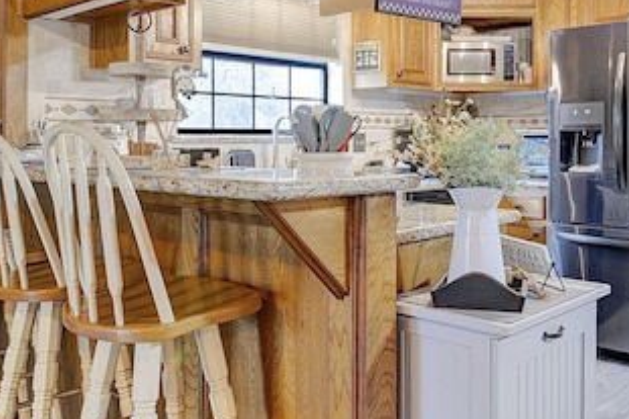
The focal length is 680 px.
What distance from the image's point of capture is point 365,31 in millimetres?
4492

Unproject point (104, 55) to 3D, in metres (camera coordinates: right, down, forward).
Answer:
(-0.86, -0.64, 2.80)

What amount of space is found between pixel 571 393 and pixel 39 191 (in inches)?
73.7

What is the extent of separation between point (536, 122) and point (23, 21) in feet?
11.5

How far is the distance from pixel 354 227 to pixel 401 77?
3149 millimetres

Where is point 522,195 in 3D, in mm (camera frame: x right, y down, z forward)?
(1333, -94, 4239)

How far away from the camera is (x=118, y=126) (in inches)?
109

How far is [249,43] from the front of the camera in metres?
3.94

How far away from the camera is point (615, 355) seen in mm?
3636

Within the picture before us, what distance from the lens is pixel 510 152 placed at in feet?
5.19

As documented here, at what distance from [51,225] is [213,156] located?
1315mm

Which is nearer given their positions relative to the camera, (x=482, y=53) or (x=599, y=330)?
(x=599, y=330)

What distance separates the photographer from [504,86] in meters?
4.55

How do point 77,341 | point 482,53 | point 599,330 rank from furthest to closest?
1. point 482,53
2. point 599,330
3. point 77,341

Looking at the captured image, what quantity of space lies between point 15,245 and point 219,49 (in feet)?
7.51

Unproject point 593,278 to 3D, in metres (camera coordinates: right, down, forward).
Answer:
(1.51, 0.37, 3.59)

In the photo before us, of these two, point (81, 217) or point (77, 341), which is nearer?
point (81, 217)

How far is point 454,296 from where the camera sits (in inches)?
61.1

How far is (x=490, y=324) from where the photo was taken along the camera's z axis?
4.70 ft

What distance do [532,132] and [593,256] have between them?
1454mm

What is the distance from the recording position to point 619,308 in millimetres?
3507

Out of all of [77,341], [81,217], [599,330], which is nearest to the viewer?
[81,217]
